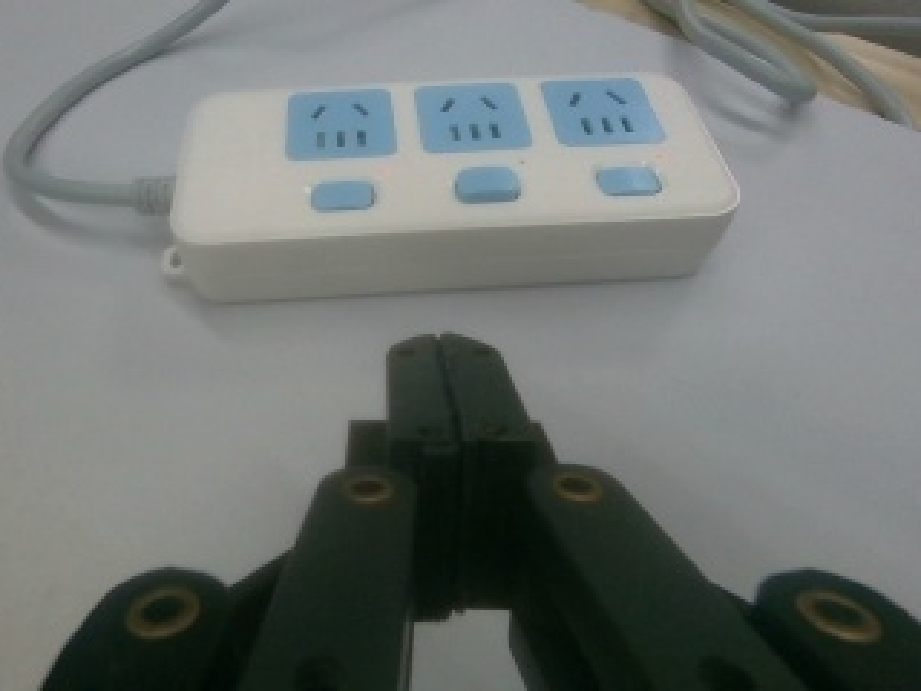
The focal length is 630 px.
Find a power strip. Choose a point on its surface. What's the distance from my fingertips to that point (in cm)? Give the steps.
Where the fingertips would meet: pixel (431, 381), depth ≈ 11.2 cm
Power strip: pixel (392, 188), depth ≈ 18.6 cm
Forward = object depth - fingertip depth = 18.6 - 11.2 = 7.4 cm
Right of the fingertips ≈ -0.6 cm
Down from the fingertips ≈ -5.3 cm
Straight-line distance = √(forward² + right² + down²) = √(7.4² + (-0.6)² + (-5.3)²) = 9.1 cm
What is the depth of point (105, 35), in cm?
29.0
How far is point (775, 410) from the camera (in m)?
0.177
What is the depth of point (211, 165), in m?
0.193
